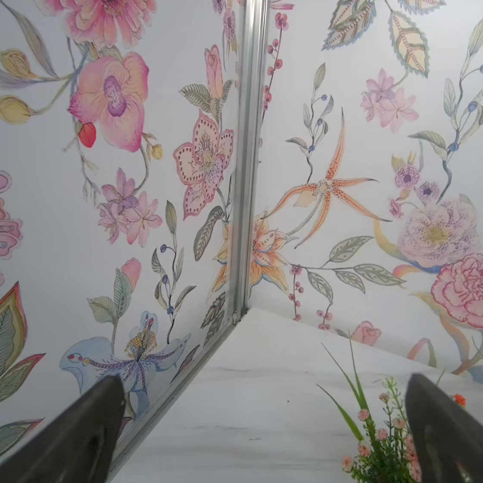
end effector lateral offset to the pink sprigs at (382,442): Right 0.103 metres
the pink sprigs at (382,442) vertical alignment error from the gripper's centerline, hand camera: Down 0.182 metres
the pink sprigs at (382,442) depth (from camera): 0.252 metres
